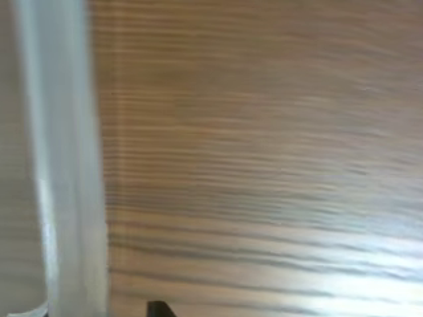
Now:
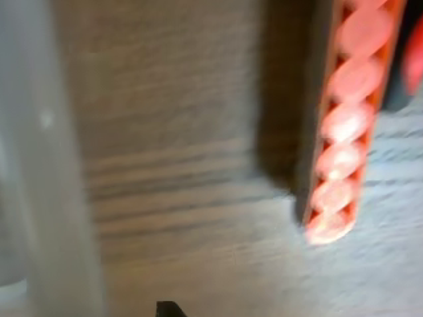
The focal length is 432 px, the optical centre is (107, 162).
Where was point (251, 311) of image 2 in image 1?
out of view
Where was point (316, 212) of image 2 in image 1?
out of view
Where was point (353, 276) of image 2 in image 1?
out of view
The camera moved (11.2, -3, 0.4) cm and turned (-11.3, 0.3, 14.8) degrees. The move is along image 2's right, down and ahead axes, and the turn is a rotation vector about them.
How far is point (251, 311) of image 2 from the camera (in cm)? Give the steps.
In image 1: out of view, so can't triangulate
Depth ≈ 19.2 cm
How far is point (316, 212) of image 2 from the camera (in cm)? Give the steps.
In image 1: out of view, so can't triangulate
Depth ≈ 14.1 cm
